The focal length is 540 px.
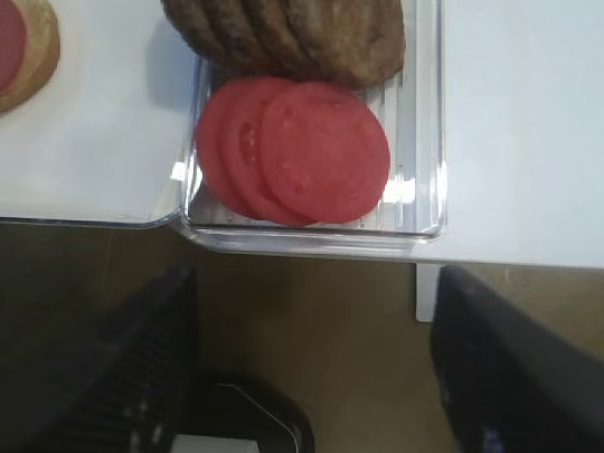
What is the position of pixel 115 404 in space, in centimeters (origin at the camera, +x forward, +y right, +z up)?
(7.9, -2.6, -2.5)

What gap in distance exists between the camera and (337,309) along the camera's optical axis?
3.773ft

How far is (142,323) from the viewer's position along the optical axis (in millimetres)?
91

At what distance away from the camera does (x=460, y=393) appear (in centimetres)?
10.5

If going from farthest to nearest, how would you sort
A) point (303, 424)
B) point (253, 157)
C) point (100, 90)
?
point (303, 424)
point (100, 90)
point (253, 157)

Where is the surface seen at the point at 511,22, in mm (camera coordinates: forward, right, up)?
(346, 136, 132)

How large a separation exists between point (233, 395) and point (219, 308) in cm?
18.9

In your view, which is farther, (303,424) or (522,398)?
(303,424)

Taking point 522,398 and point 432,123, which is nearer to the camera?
point 522,398

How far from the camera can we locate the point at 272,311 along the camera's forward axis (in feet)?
3.792

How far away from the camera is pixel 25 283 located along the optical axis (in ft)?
3.879

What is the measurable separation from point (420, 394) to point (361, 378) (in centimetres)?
11.9

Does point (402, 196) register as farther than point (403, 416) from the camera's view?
No

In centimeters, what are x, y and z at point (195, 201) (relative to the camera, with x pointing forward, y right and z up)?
(28.5, -5.5, 1.3)

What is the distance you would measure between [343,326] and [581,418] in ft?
3.601

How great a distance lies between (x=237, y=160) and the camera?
0.277 meters

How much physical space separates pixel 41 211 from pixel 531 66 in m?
0.310

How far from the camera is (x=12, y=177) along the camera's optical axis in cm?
32.8

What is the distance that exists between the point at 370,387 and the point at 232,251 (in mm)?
864

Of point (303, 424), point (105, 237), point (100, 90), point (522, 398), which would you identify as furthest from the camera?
point (105, 237)

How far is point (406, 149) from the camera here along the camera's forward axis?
1.076 ft

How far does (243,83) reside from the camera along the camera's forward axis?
0.292m

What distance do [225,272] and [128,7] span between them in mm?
870
